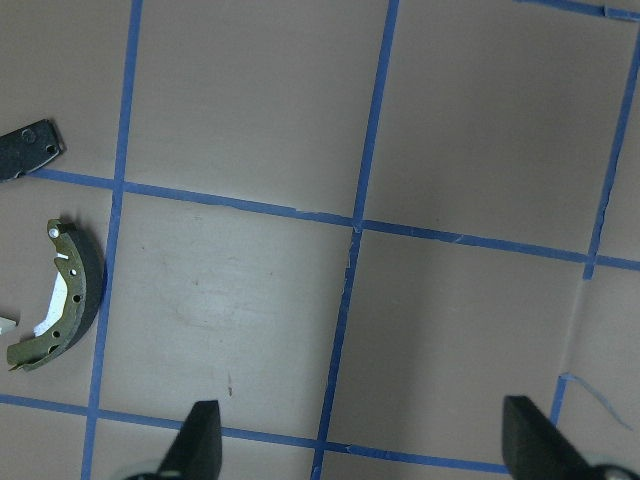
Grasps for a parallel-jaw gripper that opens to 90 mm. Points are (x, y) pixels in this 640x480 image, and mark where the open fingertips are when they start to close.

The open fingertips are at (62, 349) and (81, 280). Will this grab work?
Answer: No

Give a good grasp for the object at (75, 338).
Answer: [[45, 295], [106, 316]]

